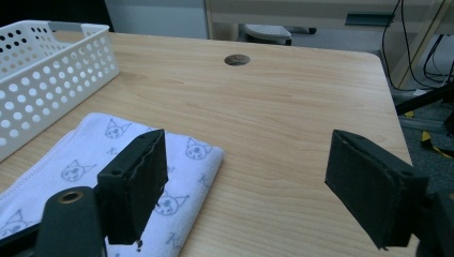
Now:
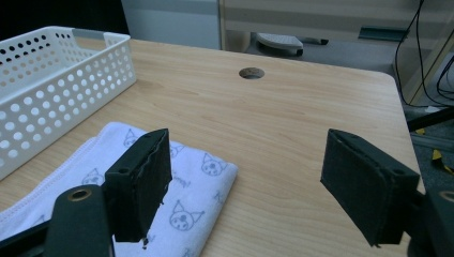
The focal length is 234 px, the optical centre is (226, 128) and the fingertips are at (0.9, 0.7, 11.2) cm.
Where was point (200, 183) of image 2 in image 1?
[185, 168]
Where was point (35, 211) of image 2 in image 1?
[11, 206]
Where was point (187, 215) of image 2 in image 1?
[172, 200]
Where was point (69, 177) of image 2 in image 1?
[47, 170]
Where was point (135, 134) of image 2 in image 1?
[117, 123]
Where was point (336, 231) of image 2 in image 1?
[325, 208]
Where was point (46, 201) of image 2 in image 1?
[23, 196]
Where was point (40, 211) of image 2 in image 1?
[16, 206]
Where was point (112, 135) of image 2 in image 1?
[93, 126]
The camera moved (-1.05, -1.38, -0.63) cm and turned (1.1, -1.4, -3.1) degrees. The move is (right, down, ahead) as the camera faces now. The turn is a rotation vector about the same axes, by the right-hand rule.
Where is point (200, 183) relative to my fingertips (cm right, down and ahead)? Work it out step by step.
In image 1: (185, 168)
Lens distortion: small
With the camera's turn undone = (185, 168) rotated by (-1.1, 1.4, 3.1) degrees = (189, 170)
Disparity in y = 170 - 183 = -13 px
Pixels from centre = 170 - 128 = 42 px
Depth = (focal length · move down - pixels from centre · move ahead) / disparity = (234 · (-1.38) - 42 · (-0.63)) / (-13) = (-322.92 - (-26.46)) / (-13) = -296.46 / (-13) = 22.8 cm
Right of the camera = (x - centre x) · depth / focal length = (200 - 226) · 22.8 / 234 = -2.5 cm
Down from the camera = (y - centre y) · depth / focal length = (183 - 128) · 22.8 / 234 = 5.4 cm
Offset = (right, down, depth) - fingertips = (-2.5, 5.4, 22.8) - (0.9, 0.7, 11.2) = (-3.4, 4.7, 11.6) cm
Between the fingers? no
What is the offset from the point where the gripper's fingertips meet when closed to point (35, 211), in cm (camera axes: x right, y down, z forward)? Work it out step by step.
In image 1: (11, 206)
Lens distortion: small
With the camera's turn undone = (11, 206) rotated by (-1.1, 1.4, 3.1) degrees = (16, 198)
Disparity in x = 16 - 35 = -19 px
Pixels from centre = 16 - 226 = -210 px
Depth = (focal length · move right - pixels from centre · move ahead) / disparity = (234 · (-1.05) - (-210) · (-0.63)) / (-19) = (-245.7 - 132.3) / (-19) = -378 / (-19) = 19.9 cm
Right of the camera ≈ -16.4 cm
Down from the camera ≈ 7.2 cm
Offset = (right, down, depth) - fingertips = (-16.4, 7.2, 19.9) - (0.9, 0.7, 11.2) = (-17.3, 6.5, 8.7) cm
Between the fingers? no
